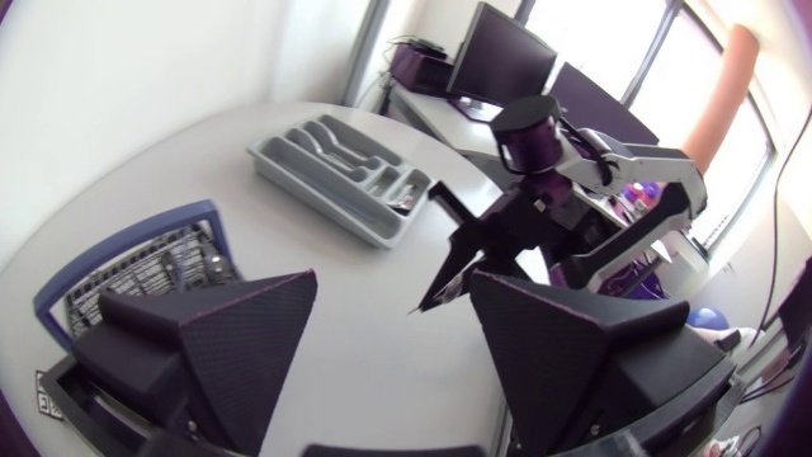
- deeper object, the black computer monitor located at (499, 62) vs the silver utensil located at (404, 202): the black computer monitor
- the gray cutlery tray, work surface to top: 5.8 centimetres
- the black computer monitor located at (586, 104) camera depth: 135.3 centimetres
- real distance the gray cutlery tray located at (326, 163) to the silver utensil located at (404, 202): 19.8 centimetres
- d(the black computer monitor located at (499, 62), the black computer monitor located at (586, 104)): 68.6 centimetres
